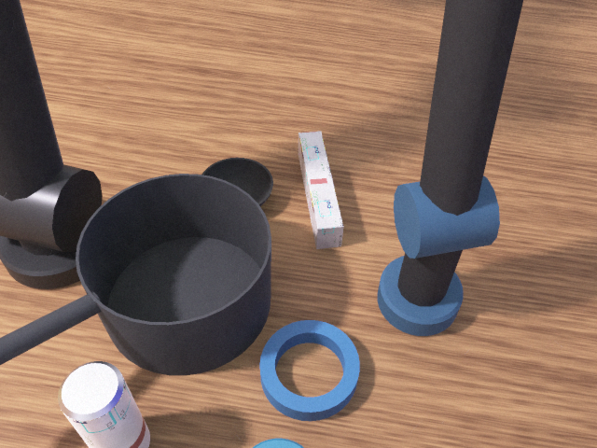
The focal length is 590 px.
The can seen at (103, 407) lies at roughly 19 in from the camera.
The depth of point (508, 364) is 26 in.
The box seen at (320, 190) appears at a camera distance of 31 in.
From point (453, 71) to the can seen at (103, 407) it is 16 in.
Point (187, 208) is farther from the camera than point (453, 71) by 10 in.
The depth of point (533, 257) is 30 in.
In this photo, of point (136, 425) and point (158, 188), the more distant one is point (158, 188).
